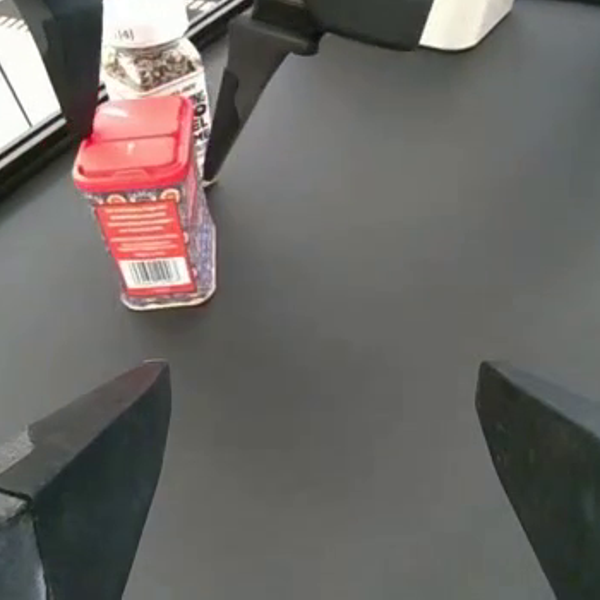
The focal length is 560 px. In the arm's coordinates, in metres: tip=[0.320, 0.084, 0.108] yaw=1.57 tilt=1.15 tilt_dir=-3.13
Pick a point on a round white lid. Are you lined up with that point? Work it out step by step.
Round white lid: pixel (146, 18)
Going straight down, the gripper lands at: (310, 592)
Gap right in the image ~ -0.071 m
Gap up in the image ~ 0.226 m
Image right, in the arm's axes = (cos(yaw), sin(yaw)) = (cos(1.57), sin(1.57)) = (0.001, 1.000)
Image up, in the arm's axes = (-sin(yaw), cos(yaw)) = (-1.000, 0.001)
Move = gap right * image right + gap up * image up = -0.071 * (0.001, 1.000) + 0.226 * (-1.000, 0.001) = (-0.226, -0.071) m
Goal = tip + move = (0.320, 0.084) + (-0.226, -0.071) = (0.094, 0.013) m
Distance to move = sqrt((-0.226)**2 + (-0.071)**2) = 0.237 m
Lined up (within 0.02 m)? 0.237 >= 0.02, so no
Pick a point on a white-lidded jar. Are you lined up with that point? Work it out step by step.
White-lidded jar: pixel (153, 67)
Going straight down, the gripper lands at: (310, 592)
Gap right in the image ~ -0.070 m
Gap up in the image ~ 0.214 m
Image right, in the arm's axes = (cos(yaw), sin(yaw)) = (cos(1.57), sin(1.57)) = (0.001, 1.000)
Image up, in the arm's axes = (-sin(yaw), cos(yaw)) = (-1.000, 0.001)
Move = gap right * image right + gap up * image up = -0.070 * (0.001, 1.000) + 0.214 * (-1.000, 0.001) = (-0.214, -0.070) m
Goal = tip + move = (0.320, 0.084) + (-0.214, -0.070) = (0.106, 0.014) m
Distance to move = sqrt((-0.214)**2 + (-0.070)**2) = 0.225 m
Lined up (within 0.02 m)? 0.225 >= 0.02, so no
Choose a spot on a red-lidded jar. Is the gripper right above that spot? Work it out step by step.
Red-lidded jar: pixel (138, 182)
Going straight down, the gripper lands at: (310, 592)
Gap right in the image ~ -0.064 m
Gap up in the image ~ 0.127 m
Image right, in the arm's axes = (cos(yaw), sin(yaw)) = (cos(1.57), sin(1.57)) = (0.001, 1.000)
Image up, in the arm's axes = (-sin(yaw), cos(yaw)) = (-1.000, 0.001)
Move = gap right * image right + gap up * image up = -0.064 * (0.001, 1.000) + 0.127 * (-1.000, 0.001) = (-0.127, -0.064) m
Goal = tip + move = (0.320, 0.084) + (-0.127, -0.064) = (0.193, 0.020) m
Distance to move = sqrt((-0.127)**2 + (-0.064)**2) = 0.142 m
Lined up (within 0.02 m)? 0.142 >= 0.02, so no
